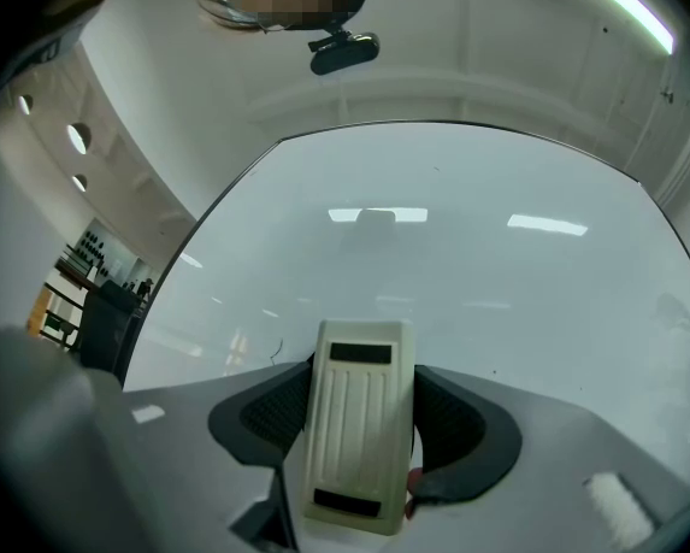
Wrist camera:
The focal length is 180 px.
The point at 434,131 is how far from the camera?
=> 316mm.
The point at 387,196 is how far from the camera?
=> 222mm.
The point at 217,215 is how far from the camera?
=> 330mm.
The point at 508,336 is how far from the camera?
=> 107mm.
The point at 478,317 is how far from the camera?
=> 123mm.
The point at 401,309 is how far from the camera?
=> 144mm.
